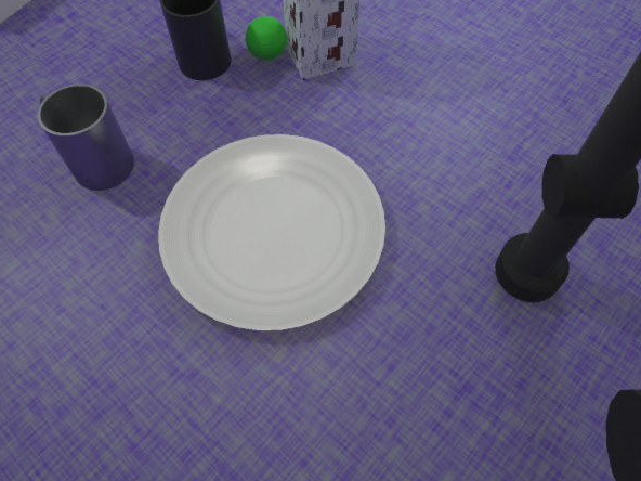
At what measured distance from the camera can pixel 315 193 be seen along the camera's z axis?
67.5cm

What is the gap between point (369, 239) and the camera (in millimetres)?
630

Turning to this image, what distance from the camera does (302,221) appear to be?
65.6cm

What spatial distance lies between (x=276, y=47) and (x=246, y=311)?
1.204 ft

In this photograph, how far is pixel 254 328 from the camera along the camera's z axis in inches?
22.75

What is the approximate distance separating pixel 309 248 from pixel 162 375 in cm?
20.1

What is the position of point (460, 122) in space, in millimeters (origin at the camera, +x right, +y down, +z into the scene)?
(180, -151, 730)

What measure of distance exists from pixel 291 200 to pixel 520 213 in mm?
267

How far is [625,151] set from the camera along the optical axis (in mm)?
403

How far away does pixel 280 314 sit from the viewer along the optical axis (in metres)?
0.590

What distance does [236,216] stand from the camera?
0.660 m

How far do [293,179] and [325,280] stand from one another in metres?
0.140

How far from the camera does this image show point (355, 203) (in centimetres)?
65.8

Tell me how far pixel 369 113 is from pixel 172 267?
12.63 inches

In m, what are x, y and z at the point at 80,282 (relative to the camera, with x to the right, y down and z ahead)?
(-0.261, 0.045, 0.626)

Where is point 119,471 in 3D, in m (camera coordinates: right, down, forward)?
(-0.184, 0.212, 0.533)

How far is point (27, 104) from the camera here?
75.1cm
